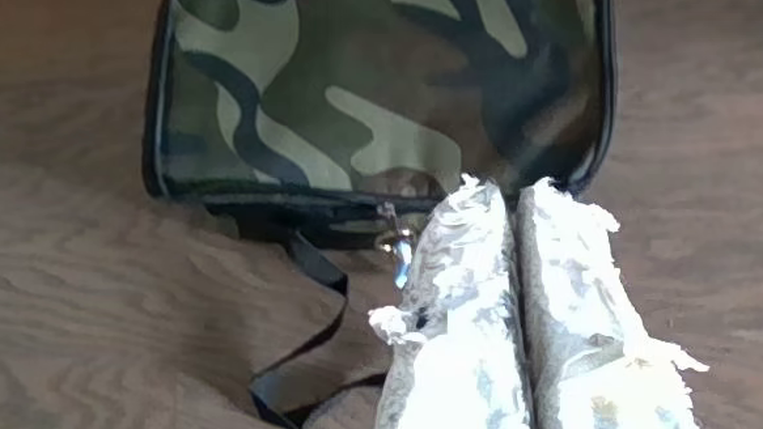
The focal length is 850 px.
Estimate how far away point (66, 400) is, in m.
0.702
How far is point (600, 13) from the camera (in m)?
0.570
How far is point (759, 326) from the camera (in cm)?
66.3
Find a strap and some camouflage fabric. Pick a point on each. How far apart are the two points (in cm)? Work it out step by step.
Strap: at (309, 259), depth: about 59.3 cm
Camouflage fabric: at (373, 73), depth: about 57.3 cm
Gap in the image plane: about 13.4 cm
Depth gap = 59.3 - 57.3 = 2.0 cm
Straight-line distance = sqrt(gap in the image plane^2 + depth gap^2) = sqrt(13.4^2 + 2.0^2) = 13.5 cm
